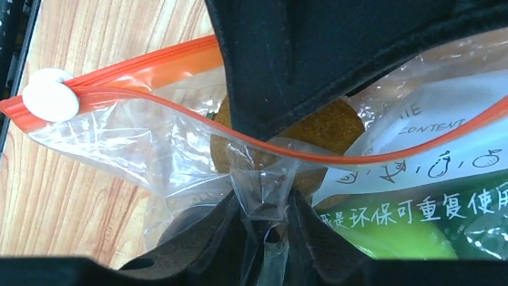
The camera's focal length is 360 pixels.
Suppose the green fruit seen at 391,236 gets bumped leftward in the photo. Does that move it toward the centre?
yes
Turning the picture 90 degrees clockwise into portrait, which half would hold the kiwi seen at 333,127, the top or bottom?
bottom
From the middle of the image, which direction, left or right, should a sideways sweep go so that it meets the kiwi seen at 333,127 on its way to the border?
right
